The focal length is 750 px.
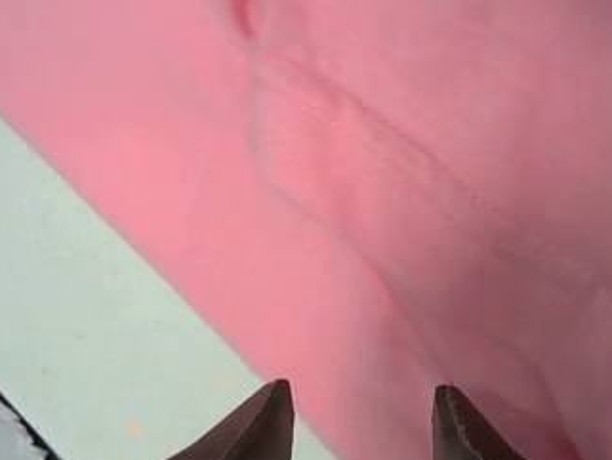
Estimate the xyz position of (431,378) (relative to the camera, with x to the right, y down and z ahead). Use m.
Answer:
(0.030, 0.035, 0.172)

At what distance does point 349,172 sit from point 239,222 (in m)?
0.046

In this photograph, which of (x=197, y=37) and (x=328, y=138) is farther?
(x=197, y=37)

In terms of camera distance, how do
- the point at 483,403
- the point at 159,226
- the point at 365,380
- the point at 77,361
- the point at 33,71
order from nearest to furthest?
1. the point at 483,403
2. the point at 365,380
3. the point at 159,226
4. the point at 33,71
5. the point at 77,361

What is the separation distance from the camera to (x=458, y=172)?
0.500 feet

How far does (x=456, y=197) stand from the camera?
15.4 centimetres

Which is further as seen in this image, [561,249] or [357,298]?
[357,298]

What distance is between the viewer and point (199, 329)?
230mm

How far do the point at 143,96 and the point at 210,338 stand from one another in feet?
0.235

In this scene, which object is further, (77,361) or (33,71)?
(77,361)

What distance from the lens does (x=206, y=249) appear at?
21.7 centimetres

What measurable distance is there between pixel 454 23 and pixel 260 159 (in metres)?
0.063

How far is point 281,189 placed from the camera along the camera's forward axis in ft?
0.615

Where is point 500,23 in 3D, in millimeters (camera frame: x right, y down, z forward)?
(37, -38, 141)

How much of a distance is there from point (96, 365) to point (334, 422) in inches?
4.53

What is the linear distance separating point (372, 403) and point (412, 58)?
85 millimetres

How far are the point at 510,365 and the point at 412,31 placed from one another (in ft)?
0.238

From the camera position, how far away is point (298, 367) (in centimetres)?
20.3

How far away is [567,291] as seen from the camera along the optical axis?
0.144m

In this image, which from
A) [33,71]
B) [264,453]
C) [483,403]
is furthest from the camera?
[33,71]

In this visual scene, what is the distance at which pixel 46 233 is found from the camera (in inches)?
10.92

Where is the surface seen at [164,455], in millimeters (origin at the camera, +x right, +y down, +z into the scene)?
(-49, 79, 261)

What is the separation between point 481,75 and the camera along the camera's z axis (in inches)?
5.74
